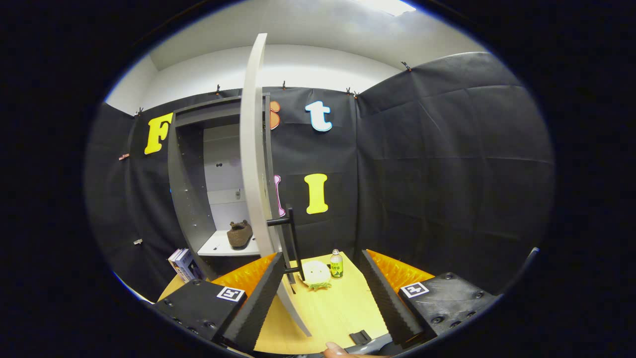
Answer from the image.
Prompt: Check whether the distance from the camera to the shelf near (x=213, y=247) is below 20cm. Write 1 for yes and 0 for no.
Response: 0

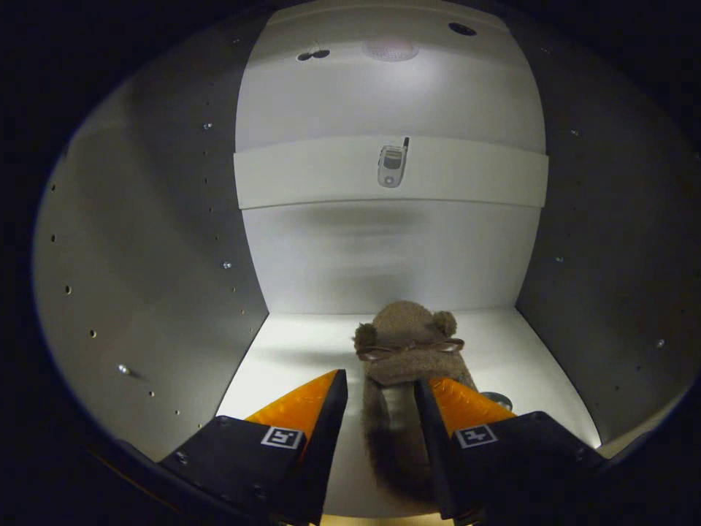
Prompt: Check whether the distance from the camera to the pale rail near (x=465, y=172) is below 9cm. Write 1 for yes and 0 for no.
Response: 0

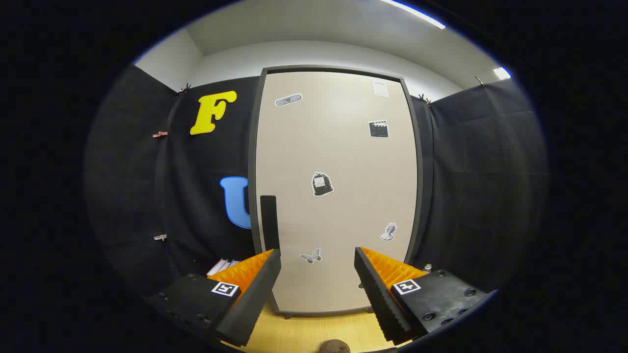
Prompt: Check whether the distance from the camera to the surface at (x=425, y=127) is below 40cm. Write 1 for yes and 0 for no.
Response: 0

